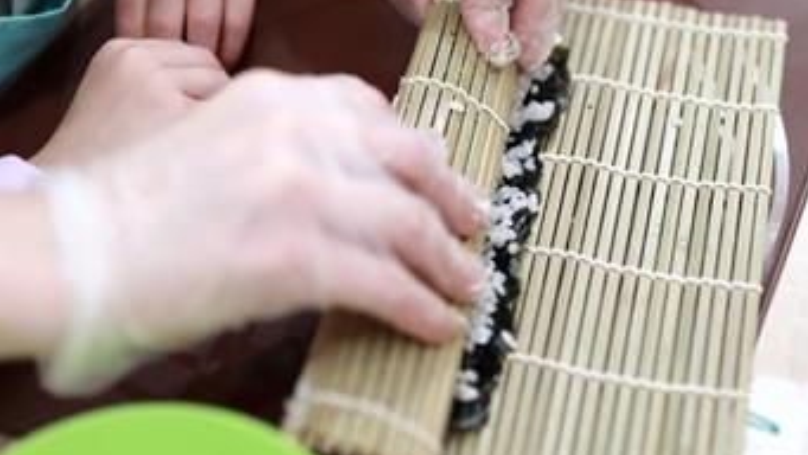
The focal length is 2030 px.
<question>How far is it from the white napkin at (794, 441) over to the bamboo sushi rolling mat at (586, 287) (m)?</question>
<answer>0.107 metres</answer>
